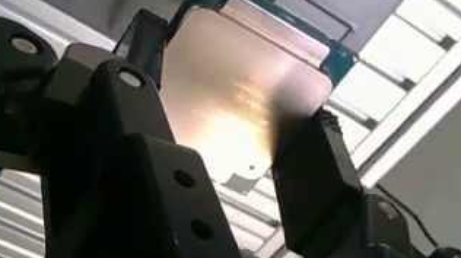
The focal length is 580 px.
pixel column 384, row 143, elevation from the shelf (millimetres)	0
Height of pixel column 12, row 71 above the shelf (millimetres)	265
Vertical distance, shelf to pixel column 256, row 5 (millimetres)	229
